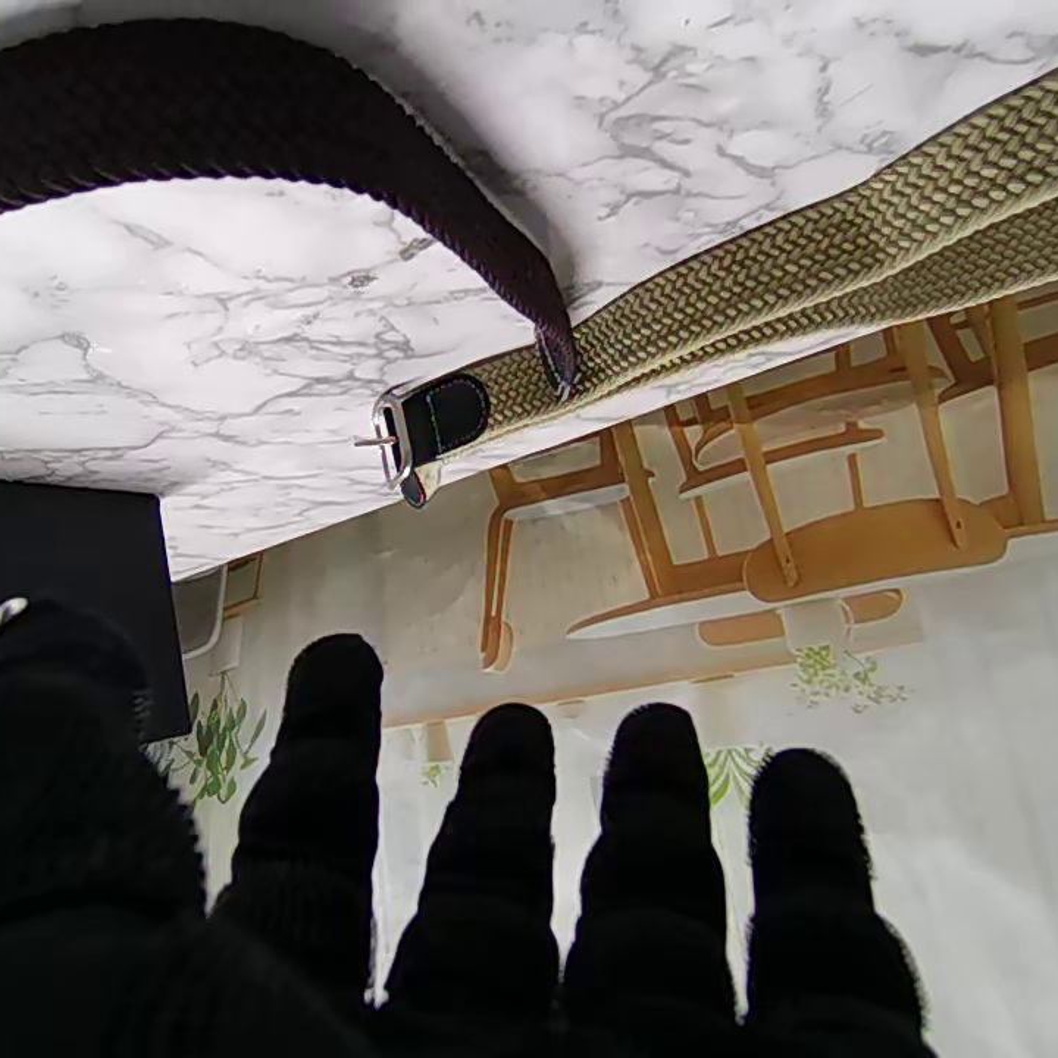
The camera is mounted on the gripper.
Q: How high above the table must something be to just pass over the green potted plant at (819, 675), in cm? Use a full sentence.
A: The top of the green potted plant at (819, 675) is 21.2 cm above the table.
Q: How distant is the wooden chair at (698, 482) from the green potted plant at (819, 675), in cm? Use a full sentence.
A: The Euclidean distance from the green potted plant at (819, 675) to the wooden chair at (698, 482) measures 18.1 cm.
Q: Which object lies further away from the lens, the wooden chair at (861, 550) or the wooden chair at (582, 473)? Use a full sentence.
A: Between the wooden chair at (582, 473) and the wooden chair at (861, 550), the one that lies farther from the camera is the wooden chair at (582, 473).
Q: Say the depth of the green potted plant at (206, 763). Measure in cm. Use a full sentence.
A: The photo places the green potted plant at (206, 763) at a depth of 94.3 cm.
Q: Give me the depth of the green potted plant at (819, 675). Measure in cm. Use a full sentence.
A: The distance from the camera to the green potted plant at (819, 675) comes out to 60.8 cm.
